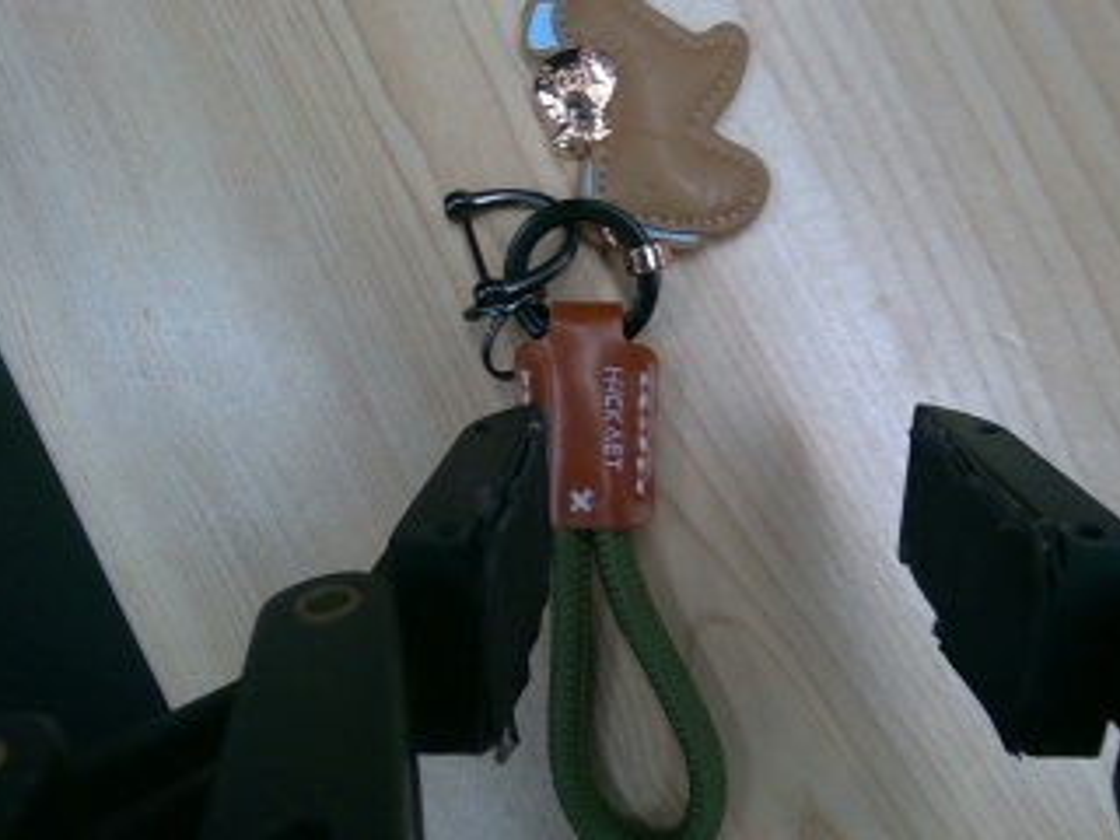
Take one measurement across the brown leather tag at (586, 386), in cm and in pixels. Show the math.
Real size ≈ 3.9 cm
Endpoints: (586, 306), (586, 530)
Size in the image = 530 − 306 = 224 px
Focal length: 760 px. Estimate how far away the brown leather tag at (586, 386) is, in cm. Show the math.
Distance = focal length × real size / size in the image = 760 × 3.9 / 224 = 13.2 cm
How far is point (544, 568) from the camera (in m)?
0.10
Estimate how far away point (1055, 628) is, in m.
0.07
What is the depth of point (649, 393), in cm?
13.4
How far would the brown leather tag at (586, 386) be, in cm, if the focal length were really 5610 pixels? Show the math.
Distance = focal length × real size / size in the image = 5610 × 3.9 / 224 = 97.7 cm
